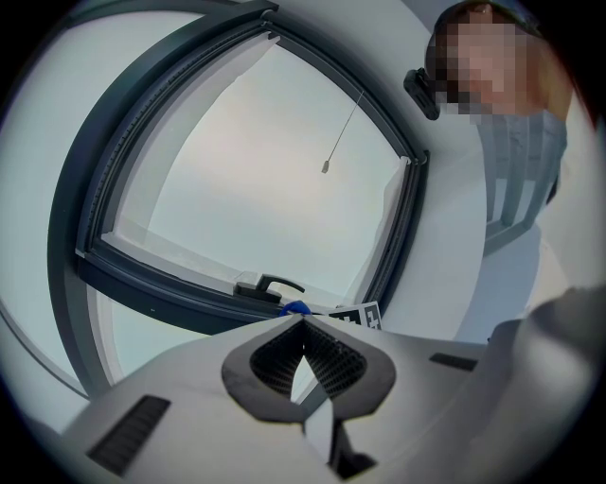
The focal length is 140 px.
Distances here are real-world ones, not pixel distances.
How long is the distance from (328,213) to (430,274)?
0.413 metres

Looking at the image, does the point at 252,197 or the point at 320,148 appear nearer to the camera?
the point at 252,197

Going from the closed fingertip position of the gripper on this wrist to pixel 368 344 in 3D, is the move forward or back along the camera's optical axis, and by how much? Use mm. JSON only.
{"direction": "back", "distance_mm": 48}

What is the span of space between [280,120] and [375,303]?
1.546ft

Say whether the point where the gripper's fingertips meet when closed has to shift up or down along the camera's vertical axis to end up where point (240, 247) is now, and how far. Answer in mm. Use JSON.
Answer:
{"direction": "up", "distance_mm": 43}

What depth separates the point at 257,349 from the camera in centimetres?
6.2

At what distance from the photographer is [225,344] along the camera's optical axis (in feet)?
0.209

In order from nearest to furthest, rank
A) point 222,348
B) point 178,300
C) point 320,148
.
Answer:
point 222,348 < point 178,300 < point 320,148

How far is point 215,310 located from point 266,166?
0.334m

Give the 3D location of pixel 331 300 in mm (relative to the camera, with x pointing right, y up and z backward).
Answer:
(104, -199, -469)

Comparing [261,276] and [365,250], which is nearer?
[261,276]

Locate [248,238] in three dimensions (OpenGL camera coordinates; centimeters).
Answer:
(-12.5, 1.0, -32.4)

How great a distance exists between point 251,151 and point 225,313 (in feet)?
1.178

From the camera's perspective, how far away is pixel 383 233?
51.0 centimetres

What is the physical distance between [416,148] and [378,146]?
197 millimetres

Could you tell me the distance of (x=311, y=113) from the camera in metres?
0.332

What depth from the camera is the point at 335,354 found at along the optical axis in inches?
2.75

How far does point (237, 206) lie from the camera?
301 mm

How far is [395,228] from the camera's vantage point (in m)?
0.499

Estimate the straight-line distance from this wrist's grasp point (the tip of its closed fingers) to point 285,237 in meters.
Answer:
0.266

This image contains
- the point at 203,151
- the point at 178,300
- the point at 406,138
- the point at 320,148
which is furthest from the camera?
the point at 406,138

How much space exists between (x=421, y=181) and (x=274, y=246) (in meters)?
0.682

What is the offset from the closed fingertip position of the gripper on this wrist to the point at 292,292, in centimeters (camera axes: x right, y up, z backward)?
(-3.5, -9.0, -28.7)

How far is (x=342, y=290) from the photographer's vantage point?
48.4cm

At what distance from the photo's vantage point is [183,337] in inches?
10.11

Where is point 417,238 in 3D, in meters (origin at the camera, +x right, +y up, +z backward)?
(0.447, 0.016, -0.466)
